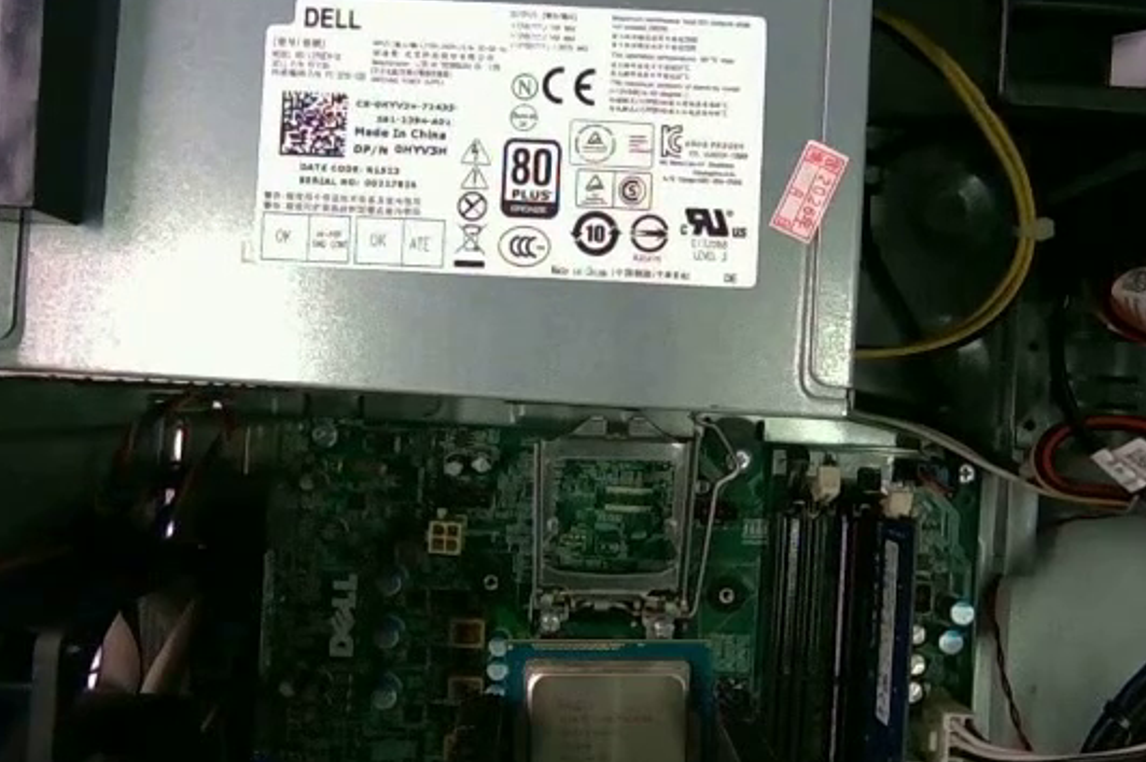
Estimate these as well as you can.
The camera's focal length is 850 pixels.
### Planning a pinch grasp on the white label located at (442,134): how wide is it?
a) 0.085m
b) 0.042m
c) 0.170m
d) 0.343m
b

### How long is the white label located at (442,134) at its longest point?
a) 0.078m
b) 0.055m
a

